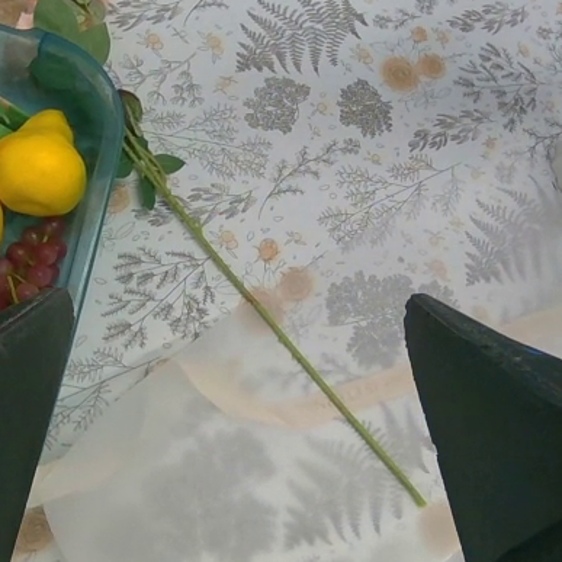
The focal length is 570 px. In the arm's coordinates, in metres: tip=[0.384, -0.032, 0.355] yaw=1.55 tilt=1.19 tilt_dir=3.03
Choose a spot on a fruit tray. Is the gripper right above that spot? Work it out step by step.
Fruit tray: at (35, 68)
Spot straight below the gripper: (151, 376)
Gap right in the picture ≈ -0.106 m
Gap up in the picture ≈ 0.230 m
Picture right, in the arm's axes = (cos(yaw), sin(yaw)) = (cos(1.55), sin(1.55)) = (0.021, 1.000)
Picture up, in the arm's axes = (-sin(yaw), cos(yaw)) = (-1.000, 0.021)
Move = gap right * picture right + gap up * picture up = -0.106 * (0.021, 1.000) + 0.230 * (-1.000, 0.021) = (-0.232, -0.101) m
Target = tip + move = (0.384, -0.032) + (-0.232, -0.101) = (0.152, -0.133) m
Distance to move = sqrt((-0.232)^2 + (-0.101)^2) = 0.253 m
Lined up (within 0.02 m)? 0.253 >= 0.02, so no
